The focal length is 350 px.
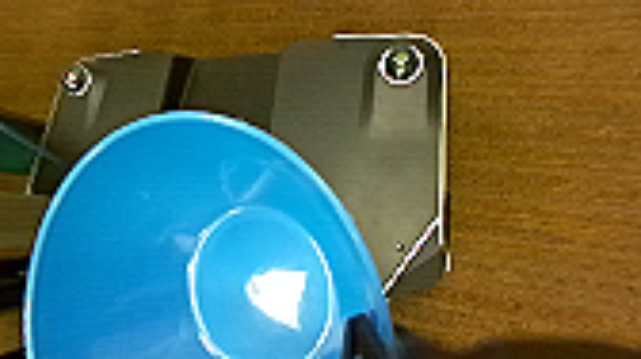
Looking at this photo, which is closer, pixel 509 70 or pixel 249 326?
pixel 249 326

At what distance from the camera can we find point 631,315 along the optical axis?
1.840 ft

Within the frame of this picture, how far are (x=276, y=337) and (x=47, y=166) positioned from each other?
0.605 meters

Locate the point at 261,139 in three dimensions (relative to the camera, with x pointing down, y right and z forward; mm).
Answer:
(-14, -21, 123)

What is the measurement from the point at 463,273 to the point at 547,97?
1.071 ft

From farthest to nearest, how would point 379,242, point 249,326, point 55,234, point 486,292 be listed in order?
1. point 486,292
2. point 379,242
3. point 249,326
4. point 55,234

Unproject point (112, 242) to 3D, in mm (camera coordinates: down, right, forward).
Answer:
(31, -100, 167)

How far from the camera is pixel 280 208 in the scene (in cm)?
17.2

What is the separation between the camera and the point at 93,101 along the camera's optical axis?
58.4cm

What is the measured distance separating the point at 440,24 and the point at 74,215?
1.895ft

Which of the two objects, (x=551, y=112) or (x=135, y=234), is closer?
(x=135, y=234)

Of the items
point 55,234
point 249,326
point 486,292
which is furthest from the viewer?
point 486,292

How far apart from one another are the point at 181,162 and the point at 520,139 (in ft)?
1.774

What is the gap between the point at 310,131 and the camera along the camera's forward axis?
461 mm

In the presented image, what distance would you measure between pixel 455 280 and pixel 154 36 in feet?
2.560

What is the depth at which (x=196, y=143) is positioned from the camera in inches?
5.73

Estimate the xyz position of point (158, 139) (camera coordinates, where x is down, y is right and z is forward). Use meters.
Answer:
(-0.016, -0.066, 0.141)

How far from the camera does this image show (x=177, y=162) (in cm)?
15.9

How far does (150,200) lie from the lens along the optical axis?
17.0 cm

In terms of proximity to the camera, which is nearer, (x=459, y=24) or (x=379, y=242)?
(x=379, y=242)

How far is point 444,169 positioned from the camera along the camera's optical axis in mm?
414

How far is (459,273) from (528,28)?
432 mm

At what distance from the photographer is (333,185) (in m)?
0.436
